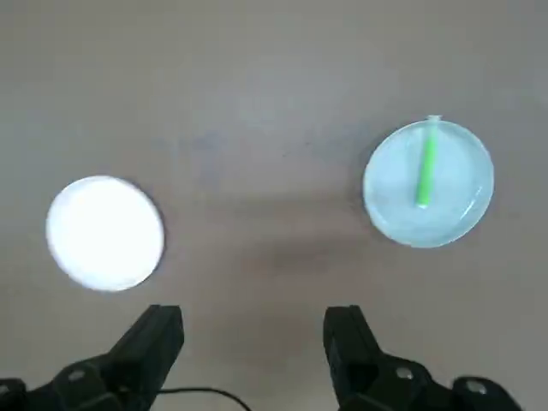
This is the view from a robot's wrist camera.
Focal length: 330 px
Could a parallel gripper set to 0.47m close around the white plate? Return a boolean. True
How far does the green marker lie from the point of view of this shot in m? 0.48m
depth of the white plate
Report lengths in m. 0.53m
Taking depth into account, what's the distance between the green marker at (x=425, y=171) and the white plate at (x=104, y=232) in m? 0.50m
